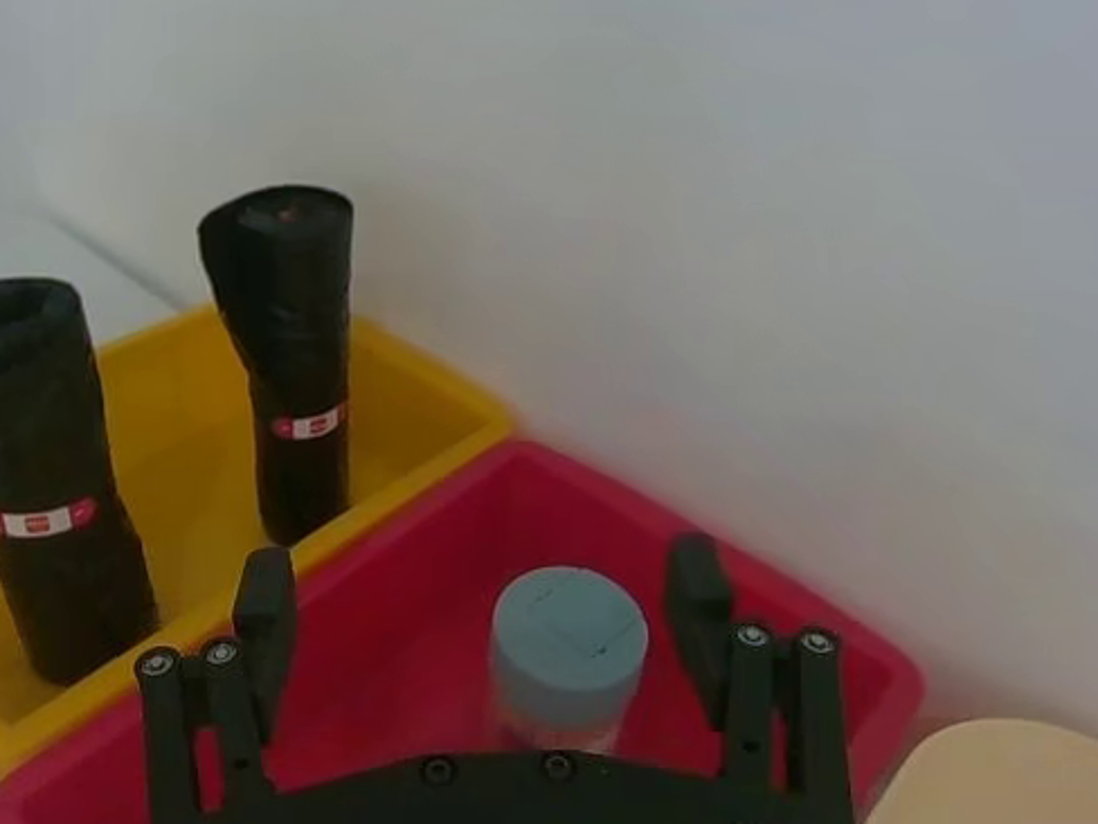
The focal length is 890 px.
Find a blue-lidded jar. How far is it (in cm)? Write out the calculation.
Position in the image: (563, 645)
Opposite edges: (491, 649), (643, 665)
Size in the image = √((643 - 491)² + (665 - 649)²) = 153 px
Physical size ≈ 4.7 cm
Distance from the camera = focal length × physical size / size in the image = 890 × 4.7 / 153 = 27.3 cm
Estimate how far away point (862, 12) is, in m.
0.246
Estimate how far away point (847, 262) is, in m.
0.277
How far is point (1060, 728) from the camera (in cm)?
26.1
